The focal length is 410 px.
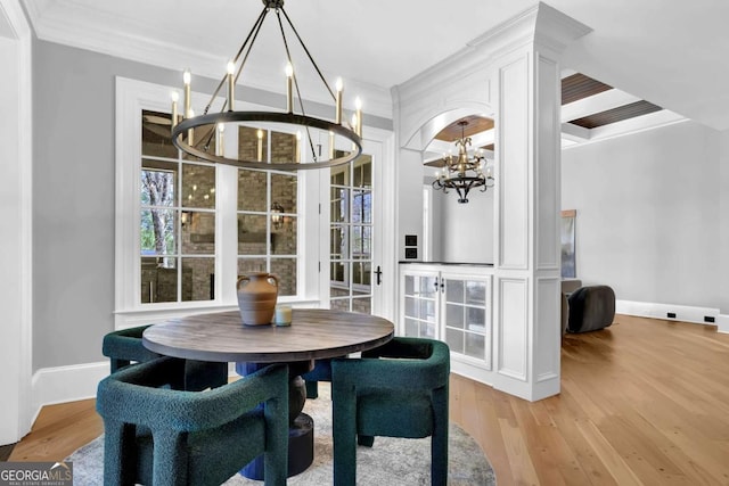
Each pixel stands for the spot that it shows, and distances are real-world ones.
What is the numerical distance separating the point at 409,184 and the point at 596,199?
4.47 meters

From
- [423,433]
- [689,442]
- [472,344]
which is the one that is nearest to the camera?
[423,433]

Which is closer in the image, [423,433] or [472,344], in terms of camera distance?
[423,433]

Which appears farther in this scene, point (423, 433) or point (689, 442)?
point (689, 442)

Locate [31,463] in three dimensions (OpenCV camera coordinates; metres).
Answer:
(-1.71, 1.14, 2.11)

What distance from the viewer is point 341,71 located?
13.1 feet

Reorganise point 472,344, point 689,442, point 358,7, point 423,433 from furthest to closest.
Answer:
1. point 472,344
2. point 358,7
3. point 689,442
4. point 423,433

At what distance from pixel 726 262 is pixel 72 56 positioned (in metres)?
8.01

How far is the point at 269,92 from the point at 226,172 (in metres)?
0.91

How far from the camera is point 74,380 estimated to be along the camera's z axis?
3.06 m

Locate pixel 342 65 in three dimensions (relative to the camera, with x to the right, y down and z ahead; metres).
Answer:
(-0.21, -1.68, 3.87)

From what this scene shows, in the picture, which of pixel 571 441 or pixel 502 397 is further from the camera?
pixel 502 397

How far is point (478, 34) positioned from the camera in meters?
3.29

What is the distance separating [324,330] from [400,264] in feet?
8.62

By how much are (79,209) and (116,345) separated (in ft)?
5.03

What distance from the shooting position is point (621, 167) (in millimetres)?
6957

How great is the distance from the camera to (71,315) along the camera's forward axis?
3066mm

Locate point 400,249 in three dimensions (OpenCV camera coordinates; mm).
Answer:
(402, 77, 4594)

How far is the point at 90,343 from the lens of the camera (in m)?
3.15

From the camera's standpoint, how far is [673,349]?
182 inches

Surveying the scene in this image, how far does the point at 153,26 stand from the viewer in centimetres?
321

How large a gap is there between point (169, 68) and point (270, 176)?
1229mm

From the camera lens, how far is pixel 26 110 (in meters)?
2.53
